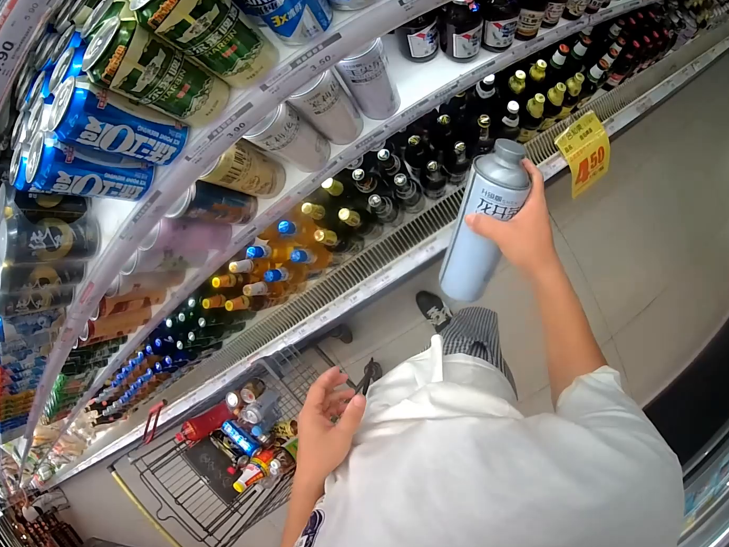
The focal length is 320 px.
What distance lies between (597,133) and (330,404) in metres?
1.080

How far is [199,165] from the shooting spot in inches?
13.13

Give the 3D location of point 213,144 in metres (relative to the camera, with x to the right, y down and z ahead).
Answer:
(-0.172, -0.147, 0.320)

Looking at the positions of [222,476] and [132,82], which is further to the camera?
[222,476]

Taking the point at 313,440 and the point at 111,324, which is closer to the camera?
the point at 313,440

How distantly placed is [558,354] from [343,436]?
291mm

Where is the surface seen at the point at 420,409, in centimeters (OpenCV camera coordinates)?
(7.1, 17.2, 38.2)

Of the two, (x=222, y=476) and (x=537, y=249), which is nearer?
(x=537, y=249)

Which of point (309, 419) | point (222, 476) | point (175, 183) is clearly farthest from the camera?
point (222, 476)

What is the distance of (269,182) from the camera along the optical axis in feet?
1.829

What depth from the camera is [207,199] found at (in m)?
0.473

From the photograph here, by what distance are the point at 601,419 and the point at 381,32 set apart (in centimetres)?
45.0

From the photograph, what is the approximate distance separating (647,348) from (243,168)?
5.925ft

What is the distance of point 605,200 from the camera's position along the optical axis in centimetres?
114.4

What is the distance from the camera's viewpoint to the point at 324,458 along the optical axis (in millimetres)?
353

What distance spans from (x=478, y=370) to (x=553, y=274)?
0.677ft

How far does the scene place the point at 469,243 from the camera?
424mm

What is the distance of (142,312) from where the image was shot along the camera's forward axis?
2.144ft

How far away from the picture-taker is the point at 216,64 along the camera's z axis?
23.2 cm

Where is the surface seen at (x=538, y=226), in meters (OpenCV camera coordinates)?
(0.208, -0.056, 0.345)

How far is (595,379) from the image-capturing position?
0.956 feet

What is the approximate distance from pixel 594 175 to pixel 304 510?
122.6 centimetres

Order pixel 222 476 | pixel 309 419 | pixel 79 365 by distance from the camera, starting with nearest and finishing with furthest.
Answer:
pixel 309 419 → pixel 79 365 → pixel 222 476
